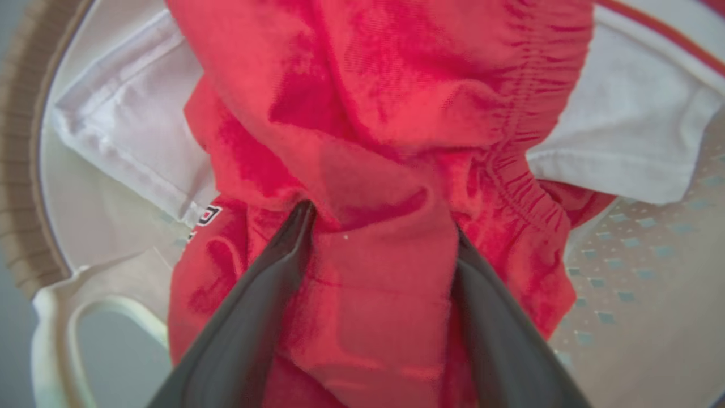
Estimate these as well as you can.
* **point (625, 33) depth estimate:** 10.9 cm
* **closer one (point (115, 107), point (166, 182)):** point (115, 107)
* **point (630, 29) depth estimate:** 10.7 cm
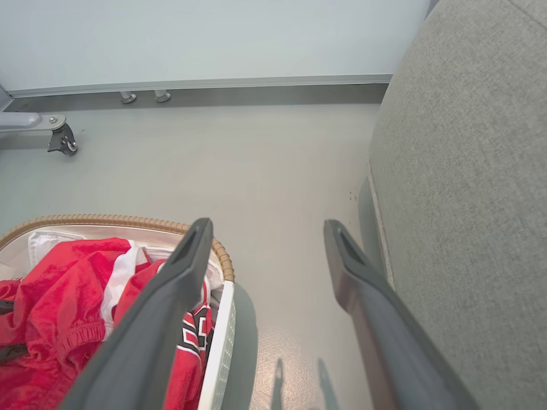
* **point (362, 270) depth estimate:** 8.2 cm
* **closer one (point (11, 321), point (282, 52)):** point (11, 321)
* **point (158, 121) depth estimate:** 71.0 cm
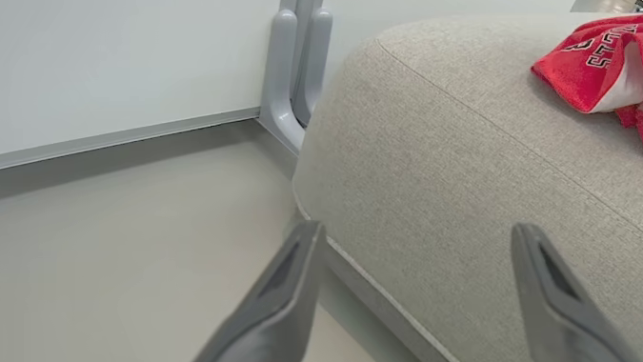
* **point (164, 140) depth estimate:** 85.2 cm
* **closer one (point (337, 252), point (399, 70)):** point (399, 70)
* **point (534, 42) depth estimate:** 51.8 cm
